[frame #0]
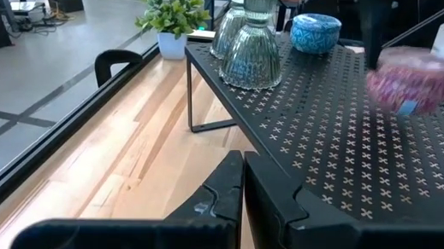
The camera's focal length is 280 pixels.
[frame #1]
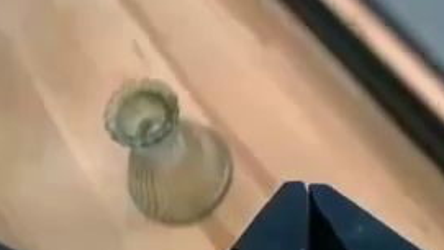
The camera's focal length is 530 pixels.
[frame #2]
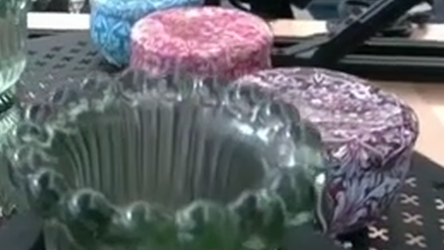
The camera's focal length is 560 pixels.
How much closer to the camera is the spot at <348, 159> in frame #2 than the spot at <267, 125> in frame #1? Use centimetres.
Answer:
16.9 centimetres
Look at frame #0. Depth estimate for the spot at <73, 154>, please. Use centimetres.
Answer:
~38.8 centimetres
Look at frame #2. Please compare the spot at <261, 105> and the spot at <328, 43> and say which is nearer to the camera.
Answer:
The spot at <261, 105>
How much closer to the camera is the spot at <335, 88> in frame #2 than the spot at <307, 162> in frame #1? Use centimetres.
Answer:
11.4 centimetres
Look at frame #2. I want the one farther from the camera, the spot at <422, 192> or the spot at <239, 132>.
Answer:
The spot at <422, 192>
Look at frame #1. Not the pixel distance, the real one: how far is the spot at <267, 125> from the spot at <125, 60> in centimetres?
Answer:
~11.6 centimetres
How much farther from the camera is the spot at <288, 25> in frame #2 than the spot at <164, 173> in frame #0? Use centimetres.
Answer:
39.7 centimetres
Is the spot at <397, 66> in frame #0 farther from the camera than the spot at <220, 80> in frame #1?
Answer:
No
